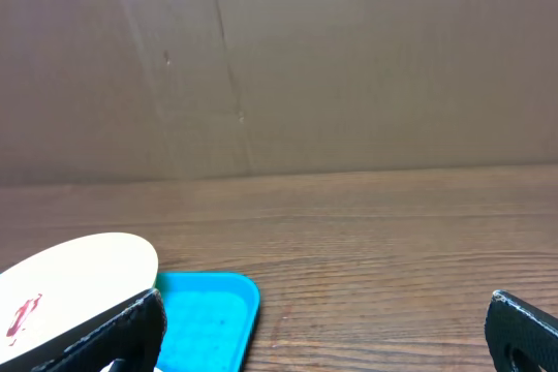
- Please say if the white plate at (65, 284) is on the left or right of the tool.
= left
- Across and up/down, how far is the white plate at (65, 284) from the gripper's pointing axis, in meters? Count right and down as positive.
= [-0.286, 0.182]
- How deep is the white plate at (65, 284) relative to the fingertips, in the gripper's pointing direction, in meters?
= 0.214
